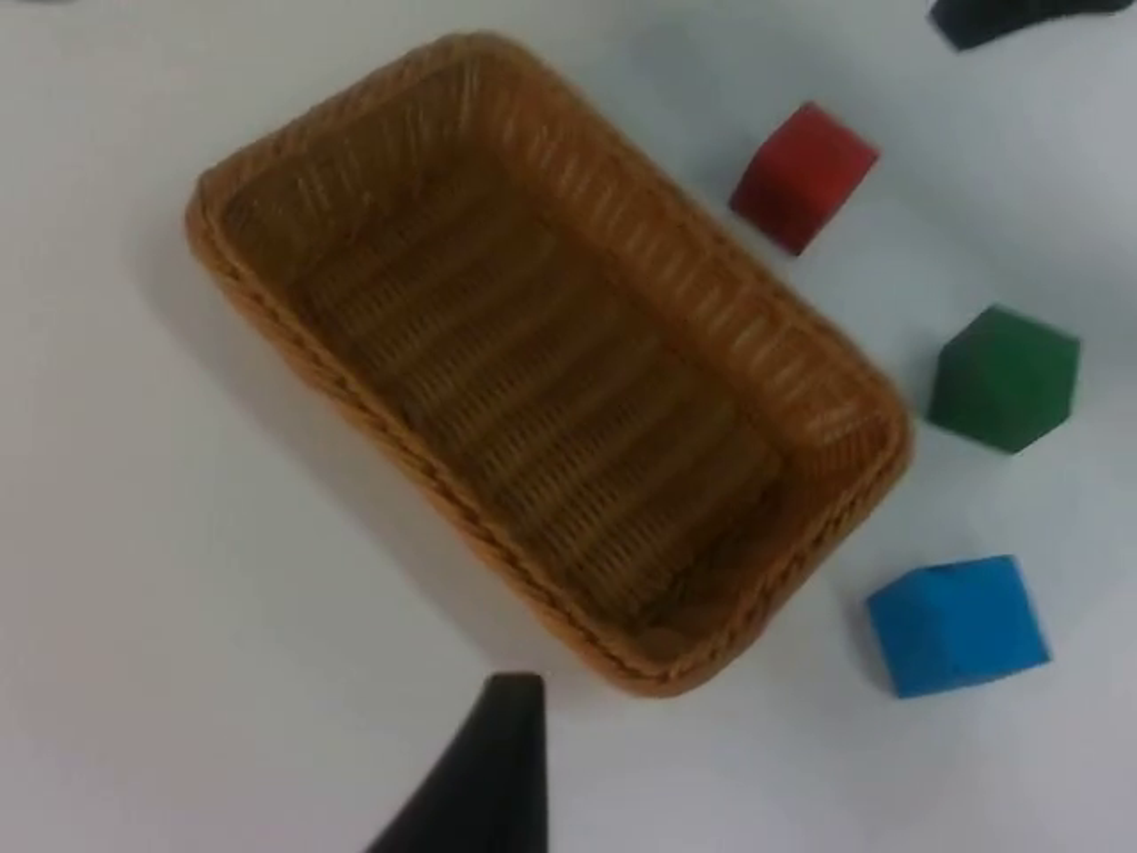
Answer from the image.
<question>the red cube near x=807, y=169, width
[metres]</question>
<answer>0.05</answer>
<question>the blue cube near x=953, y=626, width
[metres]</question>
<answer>0.07</answer>
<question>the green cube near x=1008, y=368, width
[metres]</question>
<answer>0.07</answer>
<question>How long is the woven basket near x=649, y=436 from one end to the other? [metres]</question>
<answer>0.29</answer>
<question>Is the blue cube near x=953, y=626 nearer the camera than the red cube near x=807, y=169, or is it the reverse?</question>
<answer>blue cube</answer>
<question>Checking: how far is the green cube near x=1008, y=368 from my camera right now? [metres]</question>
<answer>0.53</answer>
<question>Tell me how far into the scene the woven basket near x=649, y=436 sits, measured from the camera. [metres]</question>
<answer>0.52</answer>
